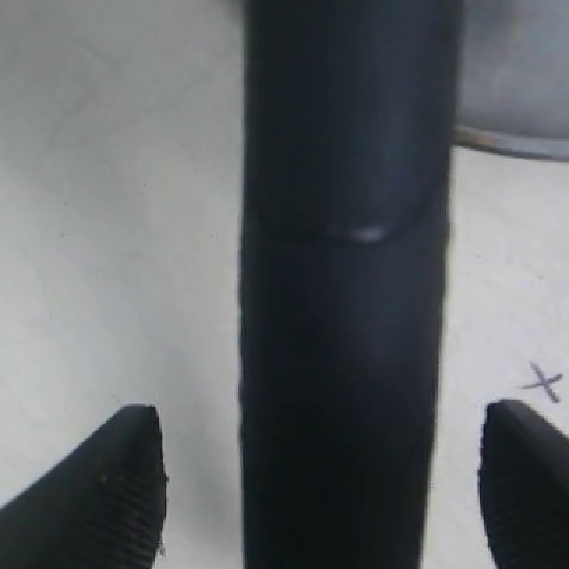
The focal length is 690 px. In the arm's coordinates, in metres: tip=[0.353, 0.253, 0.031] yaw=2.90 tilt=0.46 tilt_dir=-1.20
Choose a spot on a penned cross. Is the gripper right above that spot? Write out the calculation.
Penned cross: pixel (545, 382)
Going straight down, the gripper lands at: (368, 409)
Gap right in the picture ≈ 0.039 m
Gap up in the picture ≈ 0.009 m
Picture right, in the arm's axes = (cos(yaw), sin(yaw)) = (cos(2.90), sin(2.90)) = (-0.971, 0.239)
Picture up, in the arm's axes = (-sin(yaw), cos(yaw)) = (-0.239, -0.971)
Move = gap right × picture right + gap up × picture up = 0.039 × (-0.971, 0.239) + 0.009 × (-0.239, -0.971) = (-0.040, 0.001) m
New position = tip + move = (0.353, 0.253) + (-0.040, 0.001) = (0.313, 0.254) m
Distance to move = √((-0.040)² + 0.001²) = 0.040 m
Lined up (within 0.02 m)? 0.040 ≥ 0.02, so no
